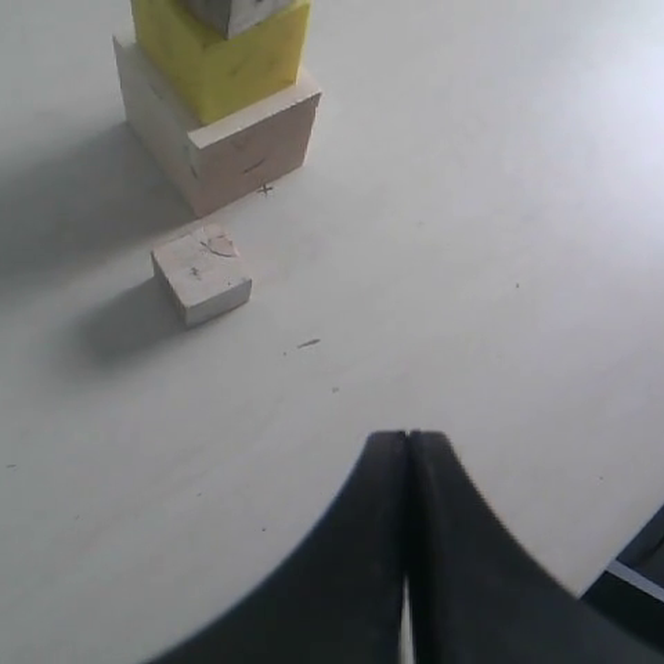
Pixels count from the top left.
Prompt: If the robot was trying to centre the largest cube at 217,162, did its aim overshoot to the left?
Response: no

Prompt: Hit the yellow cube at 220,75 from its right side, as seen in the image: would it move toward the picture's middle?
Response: no

